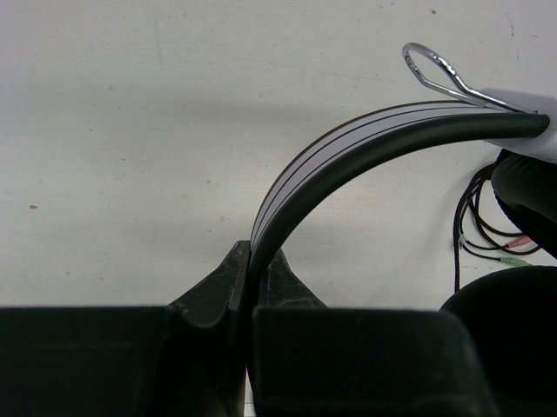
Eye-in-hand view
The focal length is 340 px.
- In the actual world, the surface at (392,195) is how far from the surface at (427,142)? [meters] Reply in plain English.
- approx 0.334 m
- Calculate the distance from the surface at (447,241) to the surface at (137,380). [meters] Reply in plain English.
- About 0.448 m apart.
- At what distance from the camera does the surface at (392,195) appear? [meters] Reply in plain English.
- About 0.413 m.
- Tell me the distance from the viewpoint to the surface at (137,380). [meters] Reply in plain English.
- It's 0.034 m away.
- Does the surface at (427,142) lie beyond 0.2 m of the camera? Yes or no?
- no
